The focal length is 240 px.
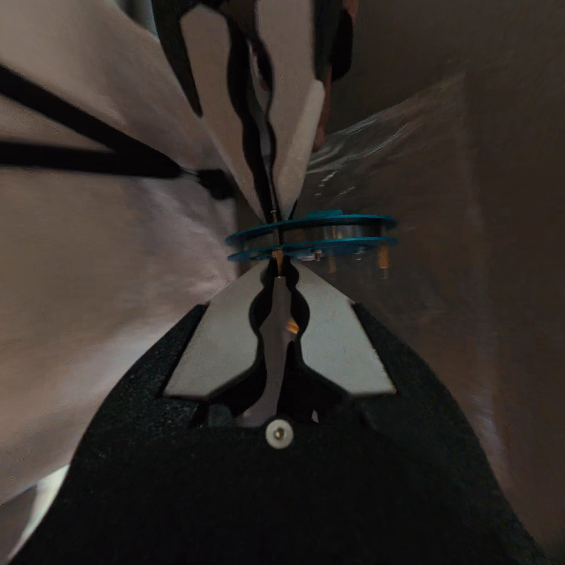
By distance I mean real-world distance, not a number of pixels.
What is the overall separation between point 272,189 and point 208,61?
0.063 m

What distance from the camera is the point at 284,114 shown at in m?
0.108

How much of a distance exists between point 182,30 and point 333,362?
0.160m

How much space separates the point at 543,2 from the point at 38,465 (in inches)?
17.38

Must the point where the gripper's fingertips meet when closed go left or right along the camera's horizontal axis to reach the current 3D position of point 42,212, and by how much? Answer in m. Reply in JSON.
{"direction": "left", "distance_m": 0.154}

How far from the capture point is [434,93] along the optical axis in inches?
7.09

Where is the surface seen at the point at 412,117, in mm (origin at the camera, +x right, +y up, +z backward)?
(103, 131, -189)

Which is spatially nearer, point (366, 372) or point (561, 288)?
point (366, 372)

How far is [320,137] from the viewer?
0.491ft

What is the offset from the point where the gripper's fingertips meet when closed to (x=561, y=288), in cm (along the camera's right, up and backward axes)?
(18.9, -1.9, -0.7)

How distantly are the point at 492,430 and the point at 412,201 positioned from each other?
0.626ft

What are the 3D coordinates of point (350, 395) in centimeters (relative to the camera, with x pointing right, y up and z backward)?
(1.8, -3.0, -6.3)

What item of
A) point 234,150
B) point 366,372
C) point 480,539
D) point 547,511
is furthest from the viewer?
point 547,511

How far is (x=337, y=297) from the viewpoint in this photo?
0.098 metres

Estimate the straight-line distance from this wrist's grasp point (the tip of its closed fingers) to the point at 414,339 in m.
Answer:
0.141

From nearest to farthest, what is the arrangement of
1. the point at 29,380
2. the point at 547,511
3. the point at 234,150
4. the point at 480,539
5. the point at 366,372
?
the point at 480,539 < the point at 366,372 < the point at 234,150 < the point at 29,380 < the point at 547,511

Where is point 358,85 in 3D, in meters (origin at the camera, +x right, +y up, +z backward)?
(0.066, 0.170, -0.204)

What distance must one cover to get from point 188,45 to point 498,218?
0.219 metres

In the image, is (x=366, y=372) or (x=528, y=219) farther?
(x=528, y=219)

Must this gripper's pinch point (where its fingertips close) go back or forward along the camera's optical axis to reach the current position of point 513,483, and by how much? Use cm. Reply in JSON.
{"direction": "forward", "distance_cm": 3.1}

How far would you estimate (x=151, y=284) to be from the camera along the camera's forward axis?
0.207 meters

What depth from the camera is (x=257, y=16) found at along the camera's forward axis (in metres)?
0.100

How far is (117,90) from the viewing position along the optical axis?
0.583 ft

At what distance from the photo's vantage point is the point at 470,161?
17.4 cm

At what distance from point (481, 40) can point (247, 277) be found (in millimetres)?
233

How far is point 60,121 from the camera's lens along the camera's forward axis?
15.3 cm
